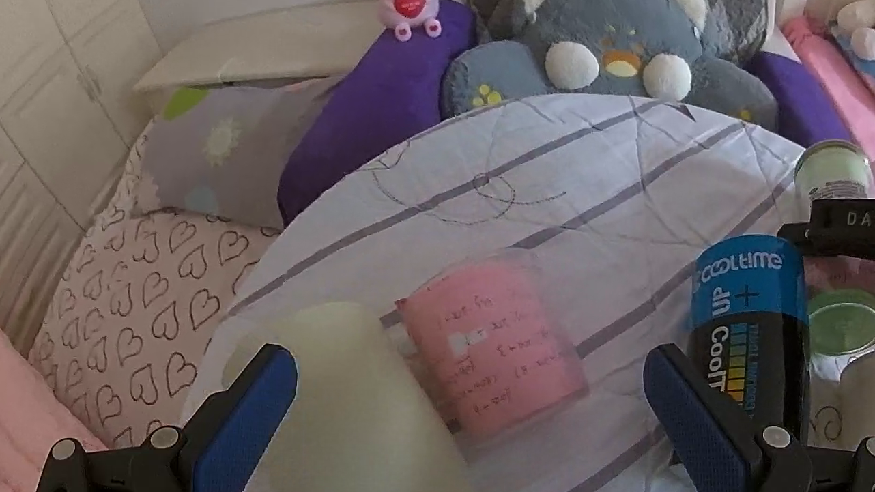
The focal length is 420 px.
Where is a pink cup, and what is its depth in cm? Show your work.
Pixel: (482, 327)
Endpoints: (435, 371), (548, 314)
Size in pixels = √((548 - 435)² + (371 - 314)²) = 127 px
True size ≈ 5.0 cm
Distance from the camera = focal length · true size / size in pixels = 420 · 5.0 / 127 = 16.5 cm
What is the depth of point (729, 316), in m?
0.154
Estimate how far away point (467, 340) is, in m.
0.157
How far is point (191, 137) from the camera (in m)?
0.833
